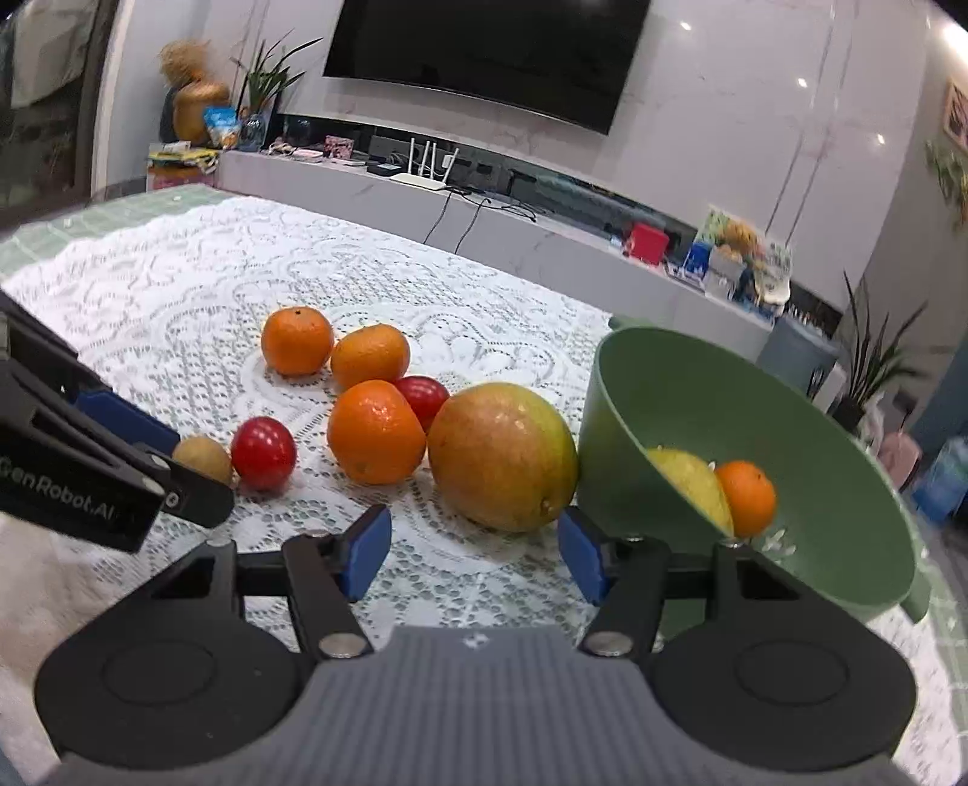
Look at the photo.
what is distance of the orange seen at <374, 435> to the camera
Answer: Roughly 18.4 cm from the viewpoint.
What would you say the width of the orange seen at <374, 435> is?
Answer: 4.0 cm
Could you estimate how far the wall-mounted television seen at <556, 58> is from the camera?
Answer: It's 124.9 cm away.
